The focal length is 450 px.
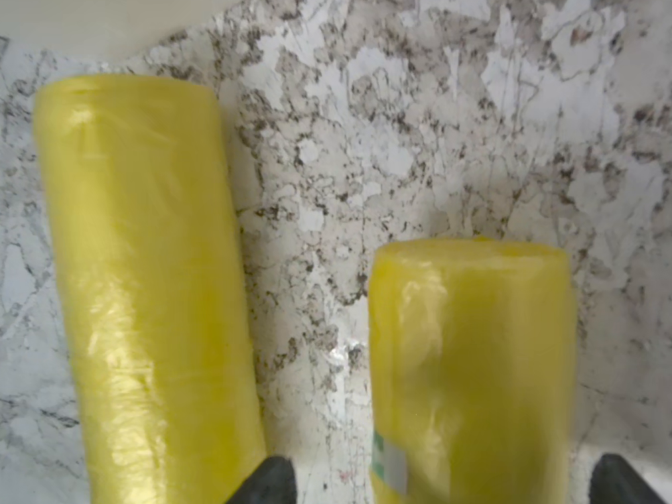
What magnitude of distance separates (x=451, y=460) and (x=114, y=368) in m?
0.10

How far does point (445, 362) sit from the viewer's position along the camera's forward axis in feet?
0.30

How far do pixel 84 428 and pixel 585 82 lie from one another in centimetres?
17.2

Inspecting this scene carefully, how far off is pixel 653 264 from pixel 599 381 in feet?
0.11

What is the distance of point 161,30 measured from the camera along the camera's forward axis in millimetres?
179

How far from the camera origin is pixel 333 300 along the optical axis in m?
0.16

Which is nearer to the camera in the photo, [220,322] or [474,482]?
[474,482]

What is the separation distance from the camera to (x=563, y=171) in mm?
117

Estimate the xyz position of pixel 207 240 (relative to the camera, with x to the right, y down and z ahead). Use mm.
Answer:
(-37, -4, 149)

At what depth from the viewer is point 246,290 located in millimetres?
176

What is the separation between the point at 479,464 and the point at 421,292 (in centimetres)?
3.5

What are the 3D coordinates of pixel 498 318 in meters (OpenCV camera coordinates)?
(0.033, 0.013, 0.088)

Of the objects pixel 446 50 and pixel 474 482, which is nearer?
pixel 474 482

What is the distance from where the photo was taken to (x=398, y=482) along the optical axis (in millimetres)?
102

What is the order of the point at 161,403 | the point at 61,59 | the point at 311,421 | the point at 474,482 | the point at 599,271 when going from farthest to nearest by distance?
1. the point at 61,59
2. the point at 311,421
3. the point at 161,403
4. the point at 599,271
5. the point at 474,482

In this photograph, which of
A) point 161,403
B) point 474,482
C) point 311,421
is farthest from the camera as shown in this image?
point 311,421

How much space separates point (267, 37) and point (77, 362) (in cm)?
11.0

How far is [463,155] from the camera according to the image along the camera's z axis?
13.1 centimetres

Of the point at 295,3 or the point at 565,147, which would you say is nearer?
the point at 565,147

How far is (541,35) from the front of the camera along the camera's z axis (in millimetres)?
116

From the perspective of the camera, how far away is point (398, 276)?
0.10 m

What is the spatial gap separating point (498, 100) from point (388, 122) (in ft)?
0.12

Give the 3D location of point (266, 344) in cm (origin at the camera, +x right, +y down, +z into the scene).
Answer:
(-2.3, 3.1, 17.4)
